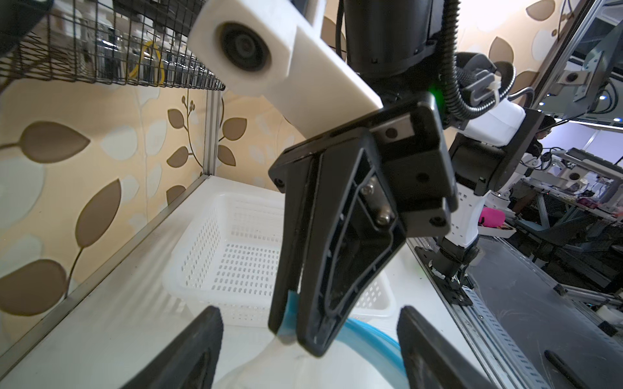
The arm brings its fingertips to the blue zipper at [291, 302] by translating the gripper 7mm left, 13mm up and 2mm back.
